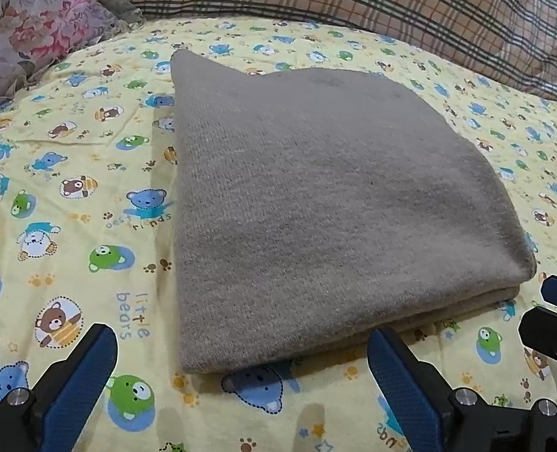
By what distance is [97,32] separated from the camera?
0.42 meters

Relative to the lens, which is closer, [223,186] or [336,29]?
[223,186]

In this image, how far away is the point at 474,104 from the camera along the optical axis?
466mm

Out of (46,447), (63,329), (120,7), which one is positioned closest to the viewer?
(46,447)

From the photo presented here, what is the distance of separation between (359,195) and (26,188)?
0.24 meters

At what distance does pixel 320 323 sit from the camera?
13.2cm

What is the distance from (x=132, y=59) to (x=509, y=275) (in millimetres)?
477

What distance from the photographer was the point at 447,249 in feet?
0.56

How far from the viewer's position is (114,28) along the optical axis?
432 millimetres

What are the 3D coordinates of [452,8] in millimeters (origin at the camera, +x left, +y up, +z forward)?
(-346, 412, 461)

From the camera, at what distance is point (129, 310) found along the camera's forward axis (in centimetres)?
15.1

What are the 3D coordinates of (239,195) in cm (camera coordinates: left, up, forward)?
(1.9, 1.5, 16.3)

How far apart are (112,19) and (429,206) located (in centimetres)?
59.1

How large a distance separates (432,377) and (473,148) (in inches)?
7.67

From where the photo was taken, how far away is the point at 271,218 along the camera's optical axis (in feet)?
0.51

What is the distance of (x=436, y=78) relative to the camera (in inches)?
18.72

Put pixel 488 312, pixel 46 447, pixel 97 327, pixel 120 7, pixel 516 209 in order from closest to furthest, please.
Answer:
pixel 46 447 → pixel 97 327 → pixel 488 312 → pixel 516 209 → pixel 120 7

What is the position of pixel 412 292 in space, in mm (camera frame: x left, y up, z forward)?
(-64, -31, 145)

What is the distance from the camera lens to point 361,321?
13.6 centimetres

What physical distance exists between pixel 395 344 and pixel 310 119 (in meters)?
0.15

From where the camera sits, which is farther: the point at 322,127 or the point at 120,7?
the point at 120,7

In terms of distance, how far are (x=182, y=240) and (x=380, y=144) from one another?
13.4cm

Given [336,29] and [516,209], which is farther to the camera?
[336,29]
